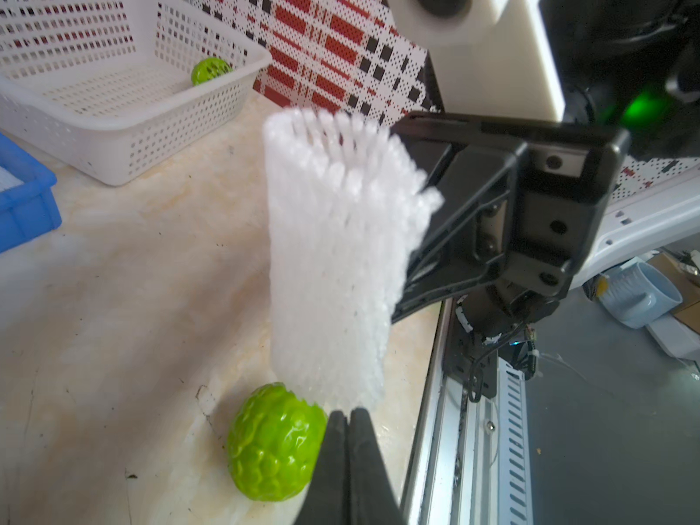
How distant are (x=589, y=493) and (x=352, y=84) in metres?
0.701

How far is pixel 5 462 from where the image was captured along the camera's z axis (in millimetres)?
193

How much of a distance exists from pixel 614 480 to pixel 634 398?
171 millimetres

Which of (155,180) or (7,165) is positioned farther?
(155,180)

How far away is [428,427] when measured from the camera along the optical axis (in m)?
0.319

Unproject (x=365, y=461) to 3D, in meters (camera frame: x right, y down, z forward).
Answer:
(0.004, 0.045, 0.072)

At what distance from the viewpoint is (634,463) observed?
1.278 ft

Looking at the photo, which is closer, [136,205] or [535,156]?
[535,156]

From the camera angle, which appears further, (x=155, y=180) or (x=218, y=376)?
(x=155, y=180)

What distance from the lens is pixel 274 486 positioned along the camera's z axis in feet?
0.656

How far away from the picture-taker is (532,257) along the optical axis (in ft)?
0.465

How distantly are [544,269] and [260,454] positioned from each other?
0.660ft

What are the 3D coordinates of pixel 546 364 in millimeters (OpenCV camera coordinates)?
(289, 141, 441)

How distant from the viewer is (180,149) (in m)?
0.415

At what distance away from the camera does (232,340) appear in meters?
0.294

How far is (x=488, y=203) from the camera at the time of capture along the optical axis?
0.400 feet

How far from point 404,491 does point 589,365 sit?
39.1 cm
